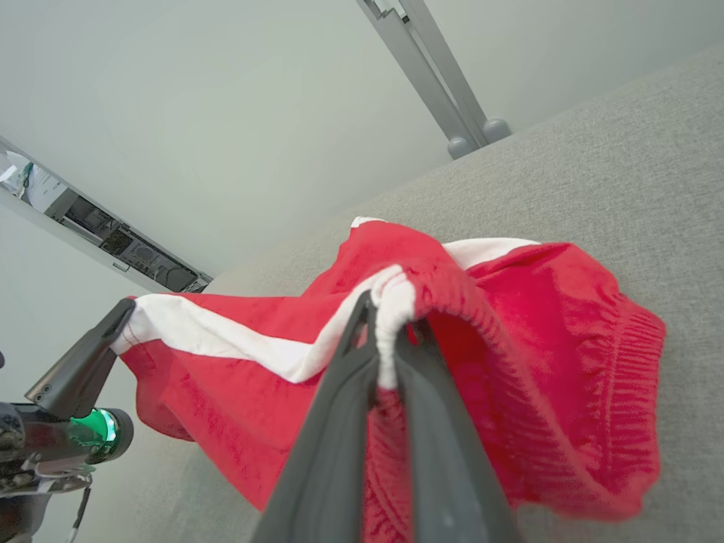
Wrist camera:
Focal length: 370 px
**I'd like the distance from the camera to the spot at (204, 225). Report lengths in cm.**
106.7 centimetres.

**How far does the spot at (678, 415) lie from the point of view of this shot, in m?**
0.142 metres.

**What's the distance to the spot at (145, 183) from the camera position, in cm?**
97.8 centimetres.

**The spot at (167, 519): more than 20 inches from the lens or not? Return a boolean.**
False

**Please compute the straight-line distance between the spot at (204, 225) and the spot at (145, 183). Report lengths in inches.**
7.0 inches.

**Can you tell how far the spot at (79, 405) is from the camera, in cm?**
24.1 centimetres.

